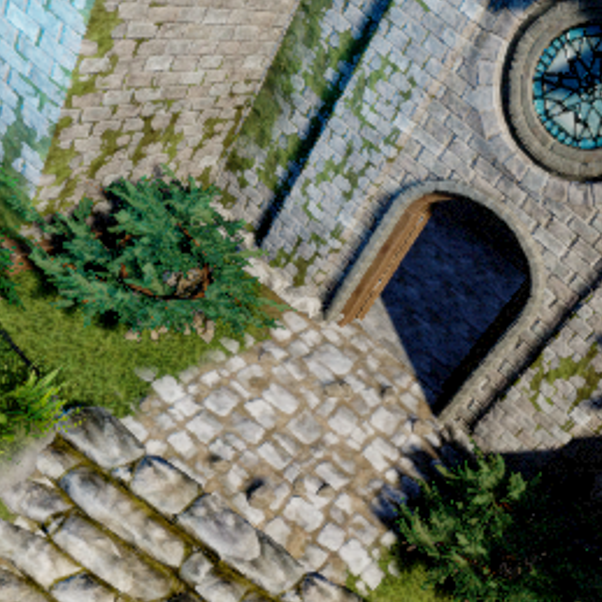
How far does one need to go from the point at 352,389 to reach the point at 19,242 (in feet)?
13.3

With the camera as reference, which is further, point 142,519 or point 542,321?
point 542,321

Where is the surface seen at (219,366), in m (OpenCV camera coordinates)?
(-0.87, 0.80, 9.20)

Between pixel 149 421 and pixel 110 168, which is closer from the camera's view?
pixel 149 421

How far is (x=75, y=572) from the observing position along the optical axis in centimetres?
758

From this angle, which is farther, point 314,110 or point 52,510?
point 314,110

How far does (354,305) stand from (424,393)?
61.3 inches

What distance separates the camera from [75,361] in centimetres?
863

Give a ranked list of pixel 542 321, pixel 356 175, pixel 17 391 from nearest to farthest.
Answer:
pixel 17 391 → pixel 542 321 → pixel 356 175

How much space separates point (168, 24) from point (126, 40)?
512 mm

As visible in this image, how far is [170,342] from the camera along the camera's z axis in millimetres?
9174

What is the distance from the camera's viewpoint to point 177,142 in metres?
9.66

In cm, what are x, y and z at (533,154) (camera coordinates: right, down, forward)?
(269, -167, 827)

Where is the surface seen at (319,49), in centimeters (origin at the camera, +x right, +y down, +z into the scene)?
(32, -304, 944)

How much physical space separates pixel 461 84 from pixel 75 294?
468 centimetres

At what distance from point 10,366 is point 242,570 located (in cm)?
299

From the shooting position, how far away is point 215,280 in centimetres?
905

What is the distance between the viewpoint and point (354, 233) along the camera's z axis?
32.2ft

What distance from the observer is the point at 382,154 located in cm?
913

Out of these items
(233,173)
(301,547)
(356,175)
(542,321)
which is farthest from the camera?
(233,173)

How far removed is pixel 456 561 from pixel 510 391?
7.54 ft

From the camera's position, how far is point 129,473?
7851mm

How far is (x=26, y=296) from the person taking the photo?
878 centimetres
